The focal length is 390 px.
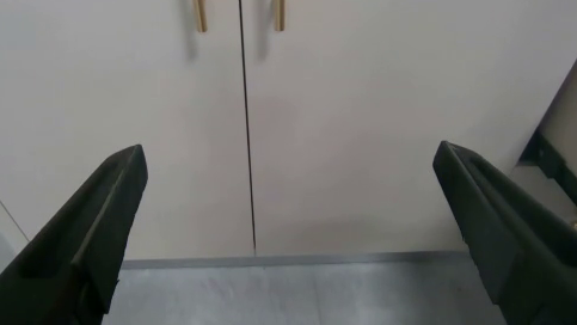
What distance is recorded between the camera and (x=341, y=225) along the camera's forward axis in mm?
712

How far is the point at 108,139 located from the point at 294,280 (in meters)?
0.513

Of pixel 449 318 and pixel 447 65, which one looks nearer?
pixel 447 65

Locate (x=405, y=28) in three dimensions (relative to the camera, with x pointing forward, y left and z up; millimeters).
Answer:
(459, -135, 155)

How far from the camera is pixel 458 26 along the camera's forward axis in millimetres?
465

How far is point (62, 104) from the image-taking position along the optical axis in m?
0.477

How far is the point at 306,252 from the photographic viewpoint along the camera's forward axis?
2.511 feet

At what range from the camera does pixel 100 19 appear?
1.357 feet

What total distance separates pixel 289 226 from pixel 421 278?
358 millimetres

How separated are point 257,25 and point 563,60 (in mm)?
390

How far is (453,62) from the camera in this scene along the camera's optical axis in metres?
0.498

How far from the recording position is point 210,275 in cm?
85.2

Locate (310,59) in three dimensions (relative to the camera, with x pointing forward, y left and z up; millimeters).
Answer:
(476, -26, 125)

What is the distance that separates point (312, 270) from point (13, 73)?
2.208 ft

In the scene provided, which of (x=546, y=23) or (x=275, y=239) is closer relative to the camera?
(x=546, y=23)

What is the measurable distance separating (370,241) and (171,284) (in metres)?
0.437

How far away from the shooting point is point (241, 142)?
1.819 ft

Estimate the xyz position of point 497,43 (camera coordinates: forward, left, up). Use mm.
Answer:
(485, -253, 144)

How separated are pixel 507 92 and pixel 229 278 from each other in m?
0.633

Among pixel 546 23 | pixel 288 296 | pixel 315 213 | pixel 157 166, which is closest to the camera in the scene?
pixel 546 23

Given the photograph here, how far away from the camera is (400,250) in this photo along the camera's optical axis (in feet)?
2.566

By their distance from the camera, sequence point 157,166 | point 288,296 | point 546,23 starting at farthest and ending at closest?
point 288,296, point 157,166, point 546,23

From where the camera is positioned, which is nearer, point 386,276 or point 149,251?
point 149,251
